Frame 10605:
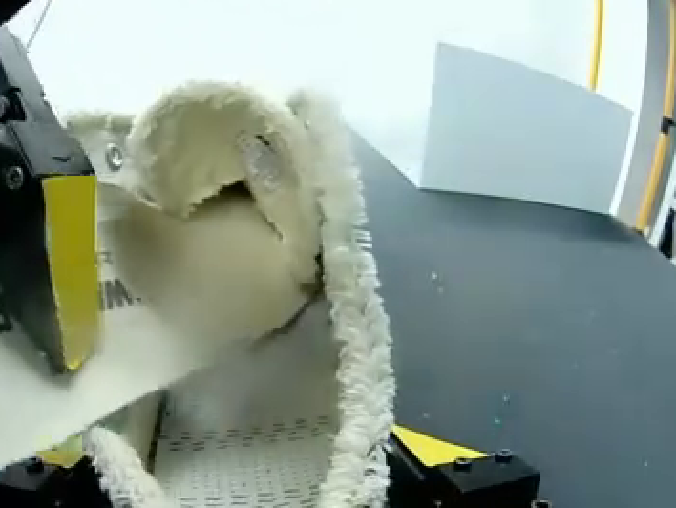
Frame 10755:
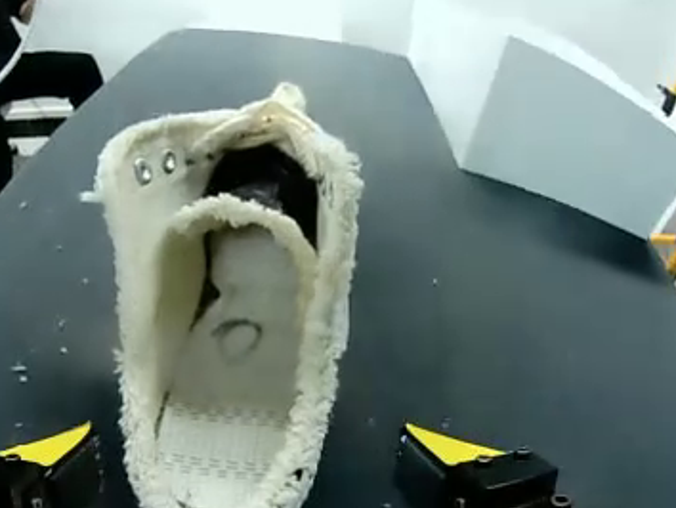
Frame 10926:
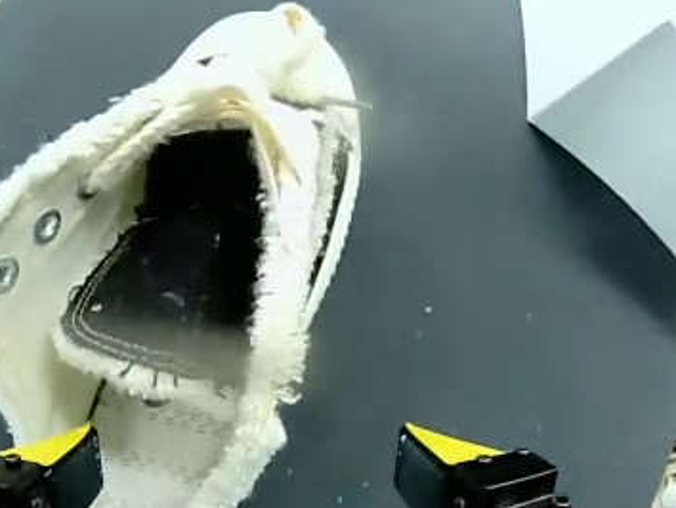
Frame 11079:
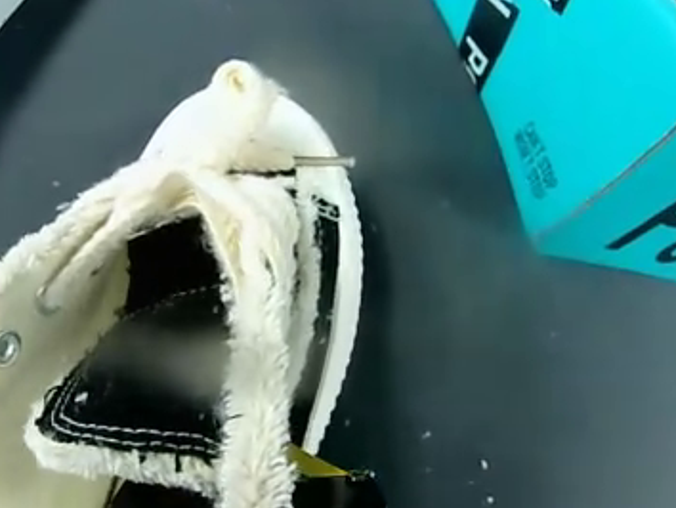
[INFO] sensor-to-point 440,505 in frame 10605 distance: 74 millimetres
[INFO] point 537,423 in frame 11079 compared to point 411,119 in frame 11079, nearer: Point 537,423 in frame 11079
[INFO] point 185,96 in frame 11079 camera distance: 214 millimetres
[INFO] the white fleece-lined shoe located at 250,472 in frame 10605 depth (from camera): 98 millimetres
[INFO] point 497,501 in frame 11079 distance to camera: 163 millimetres
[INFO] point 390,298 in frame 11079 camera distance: 191 millimetres
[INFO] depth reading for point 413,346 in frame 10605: 179 millimetres
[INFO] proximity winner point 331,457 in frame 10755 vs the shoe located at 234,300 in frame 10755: Point 331,457 in frame 10755
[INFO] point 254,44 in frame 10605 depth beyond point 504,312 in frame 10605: 589 millimetres
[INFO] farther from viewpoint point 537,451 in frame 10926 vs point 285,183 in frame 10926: Point 537,451 in frame 10926
